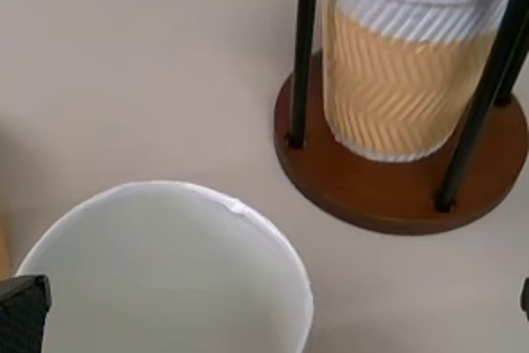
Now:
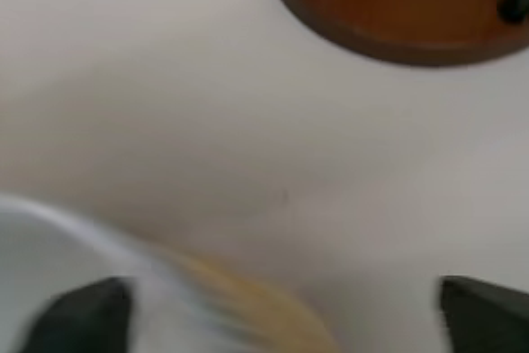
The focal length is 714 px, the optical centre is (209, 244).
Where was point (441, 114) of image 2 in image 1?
[380, 268]
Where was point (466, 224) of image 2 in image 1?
[383, 351]
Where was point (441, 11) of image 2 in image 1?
[392, 193]
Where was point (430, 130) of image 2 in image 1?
[370, 278]
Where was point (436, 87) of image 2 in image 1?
[380, 247]
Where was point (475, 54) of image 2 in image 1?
[412, 229]
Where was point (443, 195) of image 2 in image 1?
[370, 327]
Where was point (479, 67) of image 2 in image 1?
[414, 238]
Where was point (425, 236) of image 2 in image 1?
out of view
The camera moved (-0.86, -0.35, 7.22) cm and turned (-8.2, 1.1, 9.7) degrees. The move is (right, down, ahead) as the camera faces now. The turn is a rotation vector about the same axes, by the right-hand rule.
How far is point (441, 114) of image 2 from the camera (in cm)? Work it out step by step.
In image 1: (380, 268)
Lens distortion: small
Without the rotation = (380, 268) rotated by (8.2, -1.1, -9.7) degrees = (360, 138)
Disparity in x = 360 − 441 = -81 px
Pixels from centre = 360 − 209 = 151 px
Depth = (focal length × move right − pixels from centre × move ahead) ÷ disparity = (714 × (-0.86) − 151 × 7.22) ÷ (-81) = (-614.04 − 1090.22) ÷ (-81) = -1704.26 ÷ (-81) = 21.0 cm
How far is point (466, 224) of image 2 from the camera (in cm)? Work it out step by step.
In image 1: (383, 351)
Lens distortion: small
Without the rotation = (383, 351) rotated by (8.2, -1.1, -9.7) degrees = (374, 219)
Disparity in x = 374 − 466 = -92 px
Pixels from centre = 374 − 209 = 165 px
Depth = (focal length × move right − pixels from centre × move ahead) ÷ disparity = (714 × (-0.86) − 165 × 7.22) ÷ (-92) = (-614.04 − 1191.3) ÷ (-92) = -1805.34 ÷ (-92) = 19.6 cm
